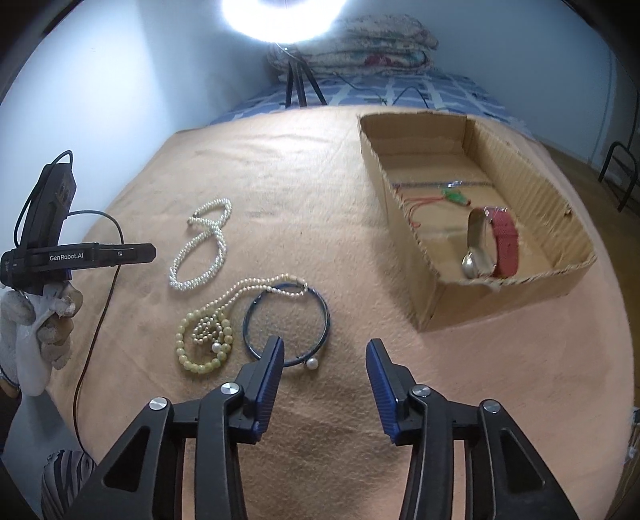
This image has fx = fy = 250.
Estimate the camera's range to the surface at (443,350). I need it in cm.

Roughly 15.5 cm.

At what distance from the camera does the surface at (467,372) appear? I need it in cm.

Roughly 14.2 cm.

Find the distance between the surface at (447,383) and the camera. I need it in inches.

Roughly 5.6 in.

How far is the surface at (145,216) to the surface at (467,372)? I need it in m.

Roughly 0.482 m.

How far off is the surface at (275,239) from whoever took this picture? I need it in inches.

Roughly 9.5 in.

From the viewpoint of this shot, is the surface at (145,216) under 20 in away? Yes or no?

Yes.

